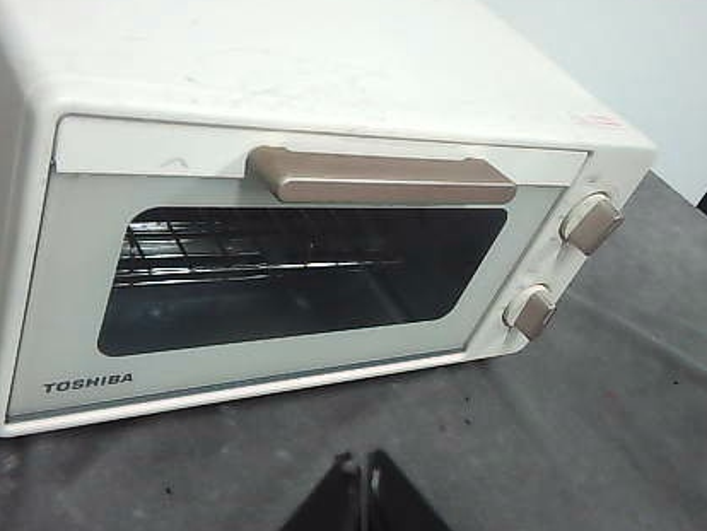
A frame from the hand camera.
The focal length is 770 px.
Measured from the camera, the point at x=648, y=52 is 126.9 cm away.
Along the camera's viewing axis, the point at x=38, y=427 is 36.3 cm out.
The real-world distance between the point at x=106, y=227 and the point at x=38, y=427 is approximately 11.7 cm.
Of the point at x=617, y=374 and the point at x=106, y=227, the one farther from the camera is the point at x=617, y=374.
